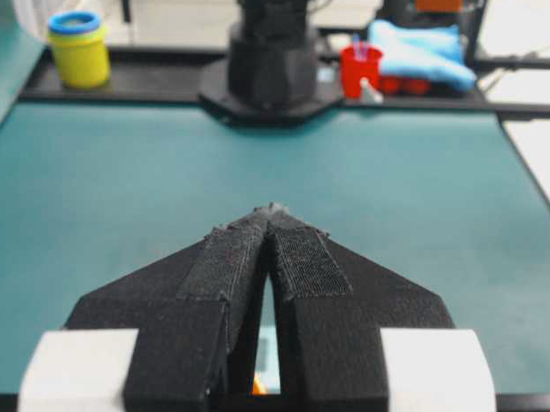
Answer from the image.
Distance to pixel 466,69 exceeds distance to pixel 383,136 by how much, in cm? Number only.
13.5
pixel 198,143 or pixel 69,228 nearer to camera
pixel 69,228
Pixel 469,229 is it farther from camera than pixel 252,155? True or false?
False.
depth from camera for pixel 56,323
Give it in cm. Number only.
45.3
